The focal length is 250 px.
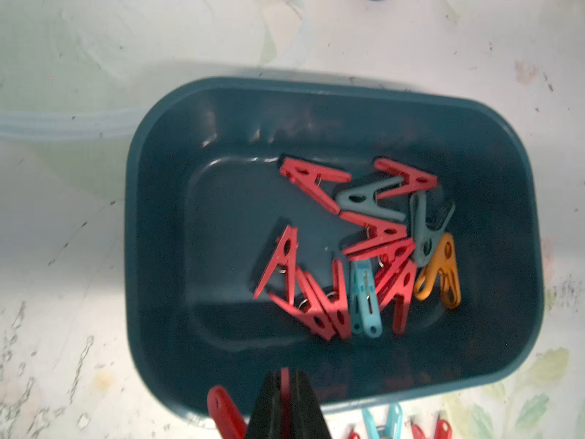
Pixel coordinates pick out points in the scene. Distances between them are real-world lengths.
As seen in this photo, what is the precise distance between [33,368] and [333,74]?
0.981 feet

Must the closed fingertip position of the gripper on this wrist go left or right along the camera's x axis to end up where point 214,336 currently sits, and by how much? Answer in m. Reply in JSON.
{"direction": "left", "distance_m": 0.053}

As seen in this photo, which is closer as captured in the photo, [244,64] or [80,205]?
[80,205]

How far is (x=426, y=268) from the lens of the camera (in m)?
0.206

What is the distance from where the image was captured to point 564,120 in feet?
0.914

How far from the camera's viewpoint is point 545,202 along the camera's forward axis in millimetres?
261

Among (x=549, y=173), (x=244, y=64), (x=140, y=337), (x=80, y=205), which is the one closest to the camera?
(x=140, y=337)

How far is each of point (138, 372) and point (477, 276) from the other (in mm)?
236

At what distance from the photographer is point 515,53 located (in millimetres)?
271

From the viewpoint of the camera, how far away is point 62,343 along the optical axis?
0.154 metres

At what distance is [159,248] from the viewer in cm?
13.9

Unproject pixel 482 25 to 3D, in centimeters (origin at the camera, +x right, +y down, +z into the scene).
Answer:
(19.1, -18.2, 26.5)

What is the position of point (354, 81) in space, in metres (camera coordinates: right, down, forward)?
(0.054, -0.113, 0.224)

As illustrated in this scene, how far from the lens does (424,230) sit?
20.5 cm

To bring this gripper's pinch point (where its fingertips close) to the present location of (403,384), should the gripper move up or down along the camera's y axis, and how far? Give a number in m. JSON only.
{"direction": "down", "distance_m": 0.036}

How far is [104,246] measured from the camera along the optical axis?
0.167 meters

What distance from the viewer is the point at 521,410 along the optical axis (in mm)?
227

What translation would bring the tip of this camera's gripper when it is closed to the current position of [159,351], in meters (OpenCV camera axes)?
(-0.065, 0.007, 0.028)

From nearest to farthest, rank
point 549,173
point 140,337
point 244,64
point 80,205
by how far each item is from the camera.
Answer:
point 140,337 → point 80,205 → point 244,64 → point 549,173

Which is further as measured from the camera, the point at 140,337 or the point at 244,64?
the point at 244,64

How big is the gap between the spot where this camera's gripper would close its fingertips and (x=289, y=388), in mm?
11

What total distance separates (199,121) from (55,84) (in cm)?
12.0

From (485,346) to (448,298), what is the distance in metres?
0.045

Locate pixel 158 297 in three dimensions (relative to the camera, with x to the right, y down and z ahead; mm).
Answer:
(-74, 41, 133)

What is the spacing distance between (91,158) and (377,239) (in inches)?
8.61

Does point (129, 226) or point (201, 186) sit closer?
point (129, 226)

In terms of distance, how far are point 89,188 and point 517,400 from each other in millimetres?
400
